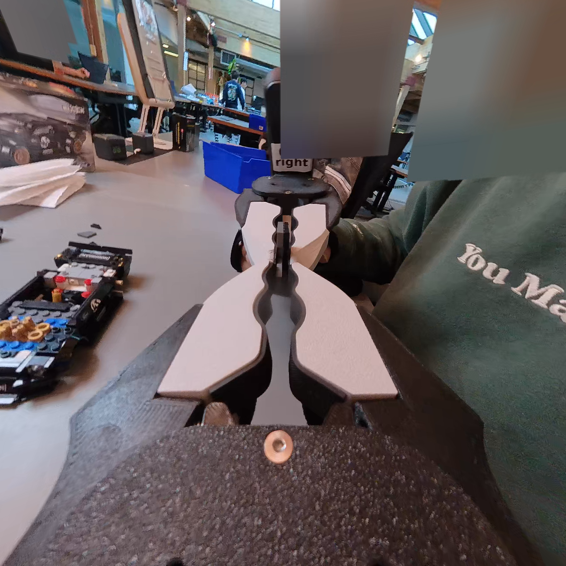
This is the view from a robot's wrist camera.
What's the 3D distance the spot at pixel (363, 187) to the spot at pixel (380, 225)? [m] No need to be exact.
0.78
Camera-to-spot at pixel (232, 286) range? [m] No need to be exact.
0.10
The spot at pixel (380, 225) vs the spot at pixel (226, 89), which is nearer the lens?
spot at pixel (380, 225)
